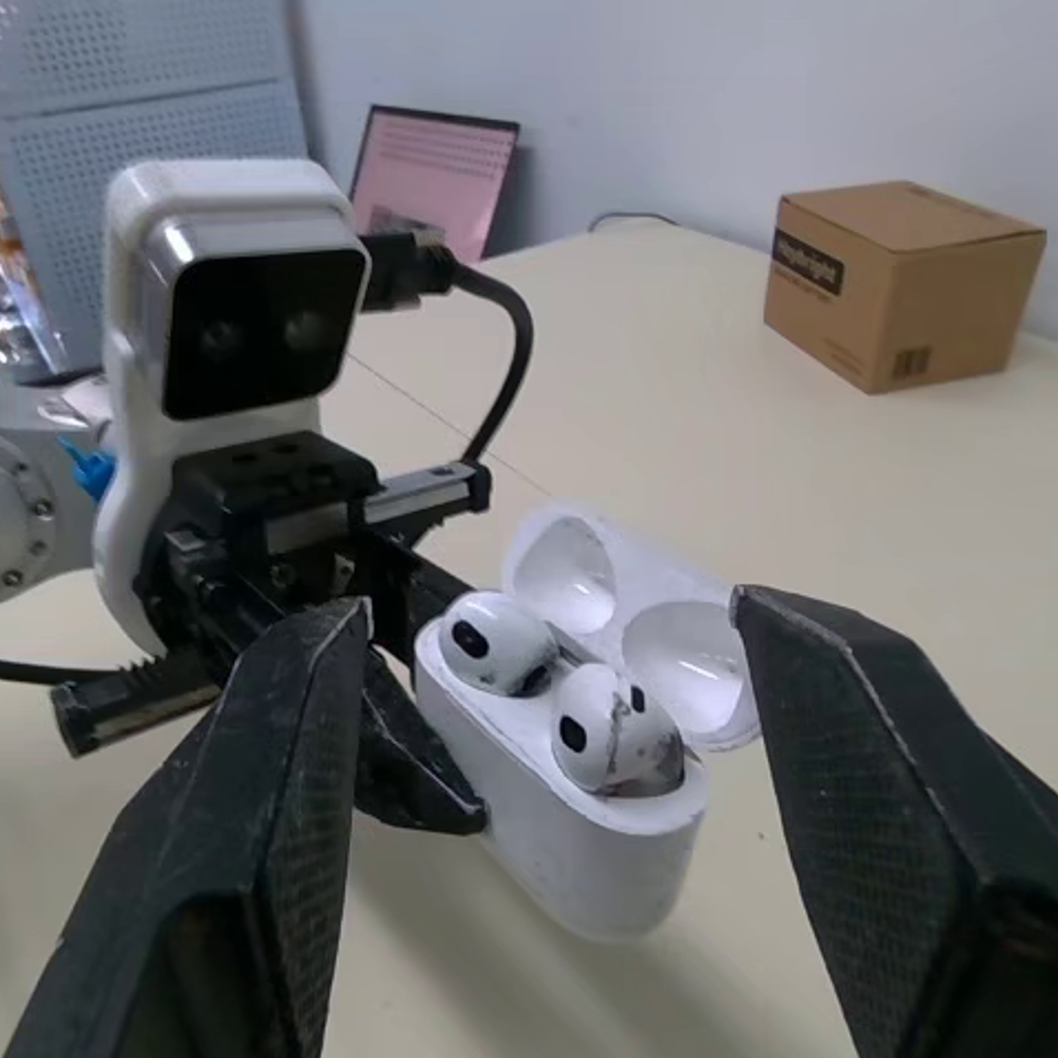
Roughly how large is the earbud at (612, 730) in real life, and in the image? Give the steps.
Actual size ≈ 1.7 cm
Edges: (552, 730), (678, 730)
Size in the image = 678 - 552 = 126 px
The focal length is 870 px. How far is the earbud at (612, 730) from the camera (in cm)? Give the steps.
Depth = focal length * actual size / size in the image = 870 * 1.7 / 126 = 11.7 cm
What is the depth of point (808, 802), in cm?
8.1
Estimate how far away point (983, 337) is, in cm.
54.9
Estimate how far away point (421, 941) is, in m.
0.263
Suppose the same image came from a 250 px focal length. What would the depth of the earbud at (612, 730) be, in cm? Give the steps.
Depth = focal length * actual size / size in the image = 250 * 1.7 / 126 = 3.4 cm
